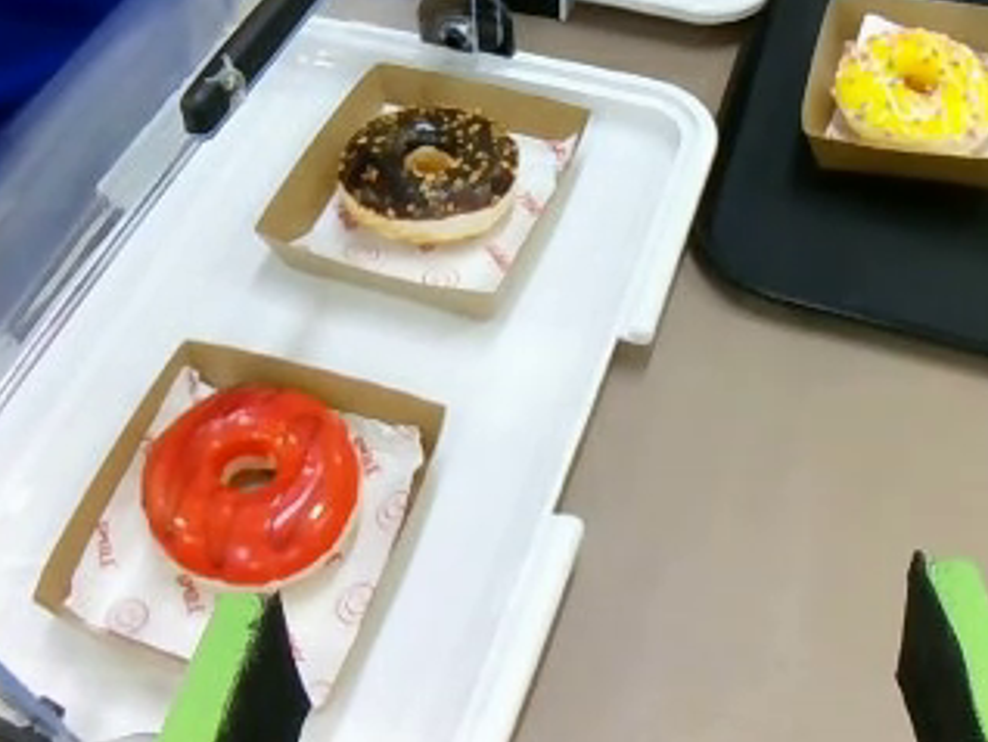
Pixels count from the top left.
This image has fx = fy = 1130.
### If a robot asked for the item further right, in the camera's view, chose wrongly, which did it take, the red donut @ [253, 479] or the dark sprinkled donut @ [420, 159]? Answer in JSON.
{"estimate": "the red donut"}

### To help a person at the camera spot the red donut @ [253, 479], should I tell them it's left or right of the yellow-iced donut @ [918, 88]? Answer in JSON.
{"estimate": "left"}

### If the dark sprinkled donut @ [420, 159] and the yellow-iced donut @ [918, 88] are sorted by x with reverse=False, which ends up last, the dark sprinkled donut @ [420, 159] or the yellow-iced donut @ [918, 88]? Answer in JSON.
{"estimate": "the yellow-iced donut"}

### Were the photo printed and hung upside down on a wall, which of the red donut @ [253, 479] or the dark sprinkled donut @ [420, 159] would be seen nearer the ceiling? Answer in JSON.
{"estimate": "the red donut"}

